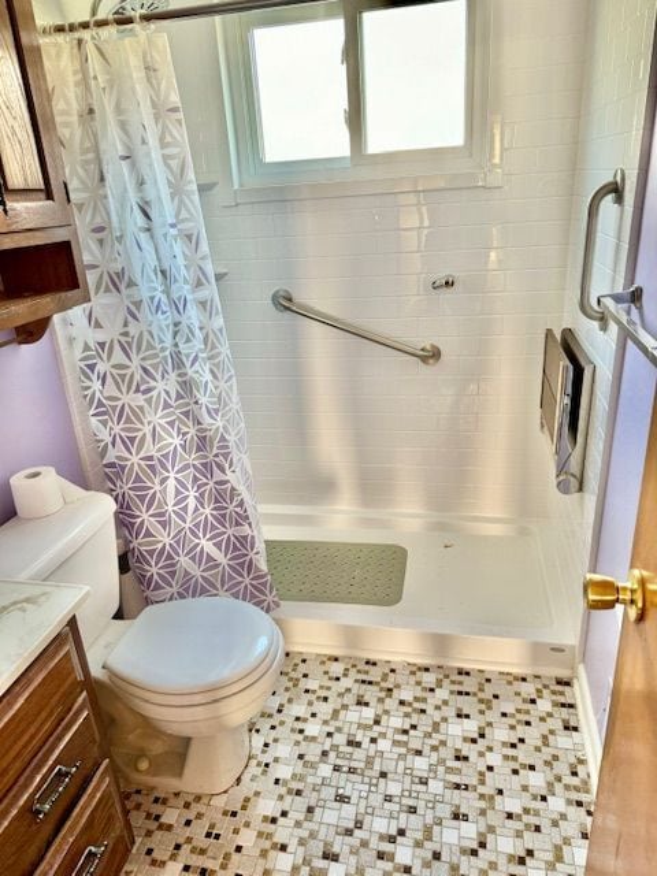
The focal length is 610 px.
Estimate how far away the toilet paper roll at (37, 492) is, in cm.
149.1
